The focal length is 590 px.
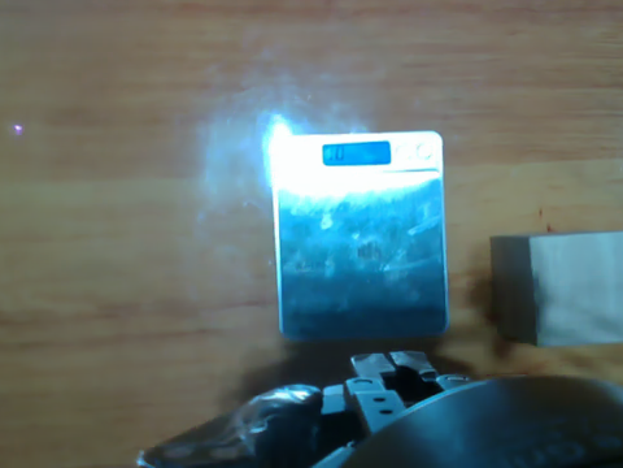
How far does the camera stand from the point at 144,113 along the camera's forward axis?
0.373 m

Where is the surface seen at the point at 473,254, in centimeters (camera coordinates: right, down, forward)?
(10.3, 1.3, 38.2)

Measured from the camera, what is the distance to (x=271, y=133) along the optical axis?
0.376m

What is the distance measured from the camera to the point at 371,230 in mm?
365

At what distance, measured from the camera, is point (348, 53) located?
1.237 feet

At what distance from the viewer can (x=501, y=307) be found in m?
0.375

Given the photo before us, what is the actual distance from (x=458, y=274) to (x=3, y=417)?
1.006ft

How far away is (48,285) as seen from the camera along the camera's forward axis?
37.2cm

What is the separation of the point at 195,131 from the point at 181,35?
61mm

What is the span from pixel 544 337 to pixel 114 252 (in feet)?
0.857

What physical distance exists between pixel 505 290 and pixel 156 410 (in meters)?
0.233

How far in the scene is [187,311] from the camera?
0.375 metres

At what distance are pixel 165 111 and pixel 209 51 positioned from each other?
1.86 inches

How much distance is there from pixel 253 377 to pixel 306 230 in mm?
102

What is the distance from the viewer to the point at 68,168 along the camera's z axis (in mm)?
372

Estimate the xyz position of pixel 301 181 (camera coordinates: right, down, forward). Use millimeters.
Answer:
(-6, -33, 365)

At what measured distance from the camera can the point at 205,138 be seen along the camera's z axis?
374mm

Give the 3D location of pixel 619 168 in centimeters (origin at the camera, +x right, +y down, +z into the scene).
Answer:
(19.6, -4.2, 38.5)
